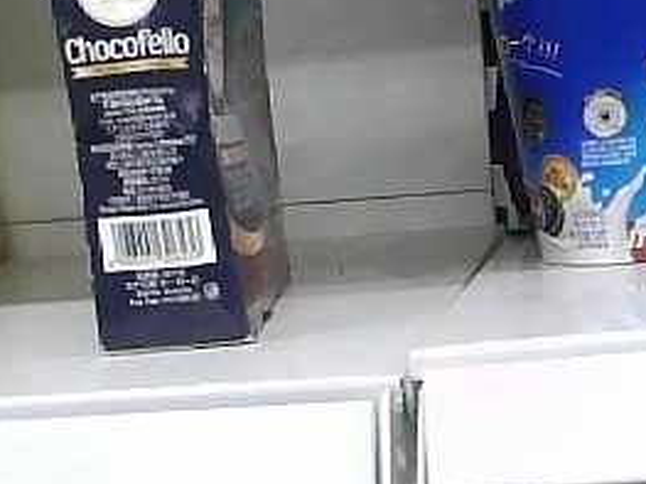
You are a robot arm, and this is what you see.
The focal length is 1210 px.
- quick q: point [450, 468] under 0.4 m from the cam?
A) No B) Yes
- B)
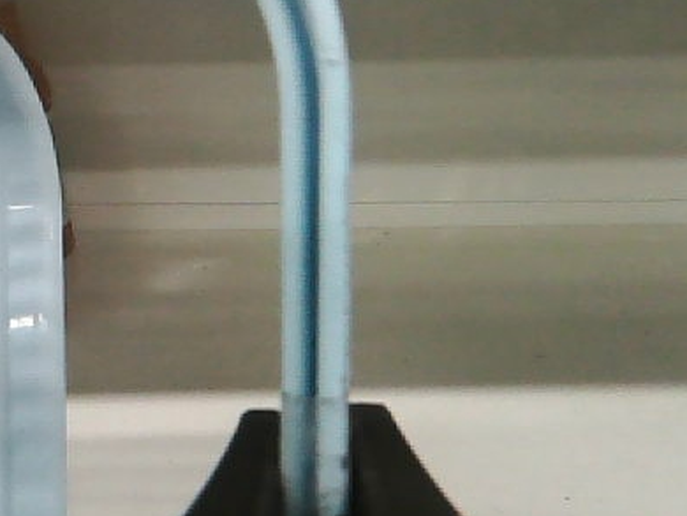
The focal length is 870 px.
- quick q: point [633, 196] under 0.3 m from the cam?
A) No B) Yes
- A)
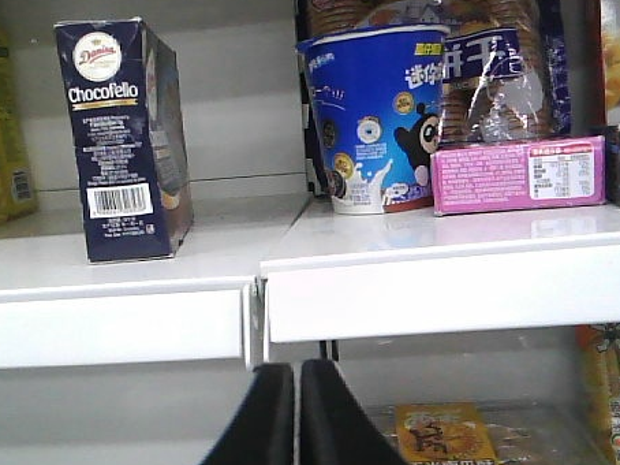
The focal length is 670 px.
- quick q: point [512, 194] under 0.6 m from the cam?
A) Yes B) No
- A)
